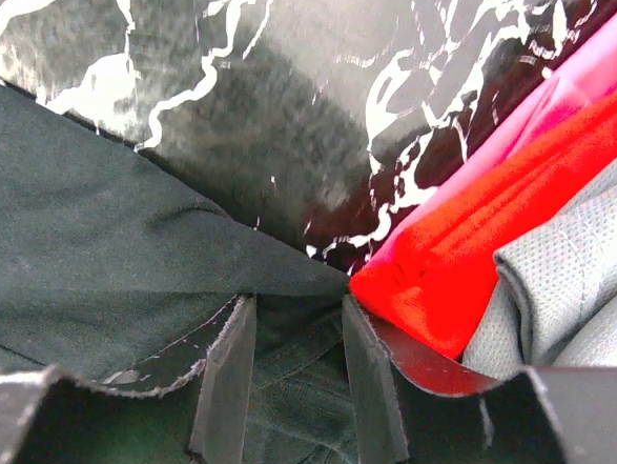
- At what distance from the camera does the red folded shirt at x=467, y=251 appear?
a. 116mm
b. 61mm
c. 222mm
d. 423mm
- a.
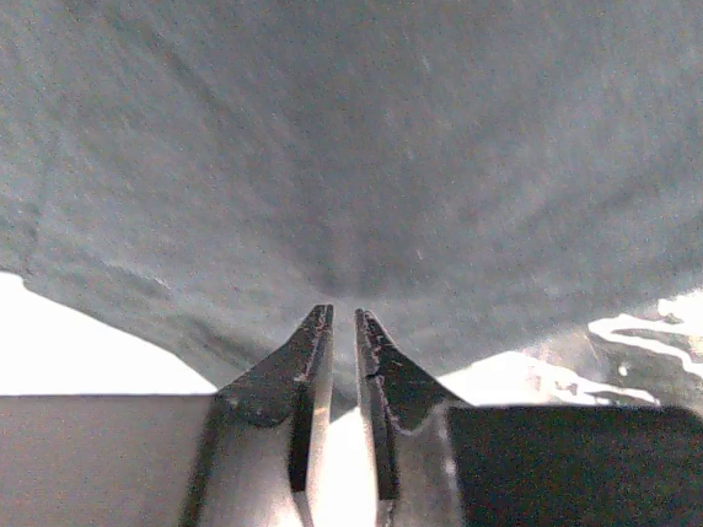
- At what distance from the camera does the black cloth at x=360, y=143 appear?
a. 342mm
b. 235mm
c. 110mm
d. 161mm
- c.
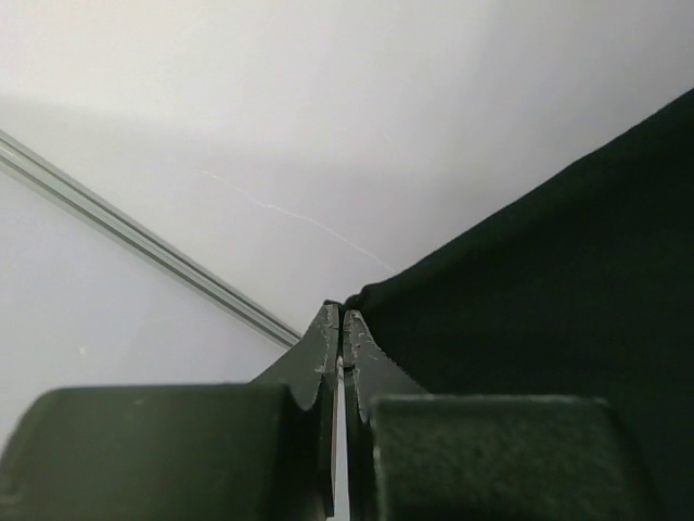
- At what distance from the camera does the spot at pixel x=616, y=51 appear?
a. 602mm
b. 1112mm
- a.
